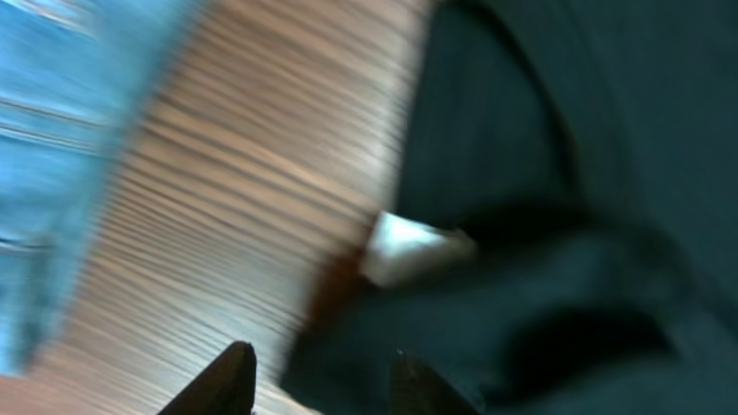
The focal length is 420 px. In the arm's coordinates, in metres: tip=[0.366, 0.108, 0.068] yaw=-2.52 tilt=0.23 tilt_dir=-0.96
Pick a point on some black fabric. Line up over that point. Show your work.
Black fabric: pixel (575, 115)
Spot straight below the gripper: (322, 257)
Offset right in the image ≈ 0.091 m
Offset up in the image ≈ 0.057 m
Image right, in the arm's axes = (cos(yaw), sin(yaw)) = (cos(-2.52), sin(-2.52)) = (-0.813, -0.582)
Image up, in the arm's axes = (-sin(yaw), cos(yaw)) = (0.582, -0.813)
Move = offset right × image right + offset up × image up = 0.091 × (-0.813, -0.582) + 0.057 × (0.582, -0.813) = (-0.041, -0.099) m
Goal = tip + move = (0.366, 0.108) + (-0.041, -0.099) = (0.325, 0.009) m
Distance to move = √((-0.041)² + (-0.099)²) = 0.107 m
Lined up before moving (within 0.02 m)? 0.107 ≥ 0.02, so no
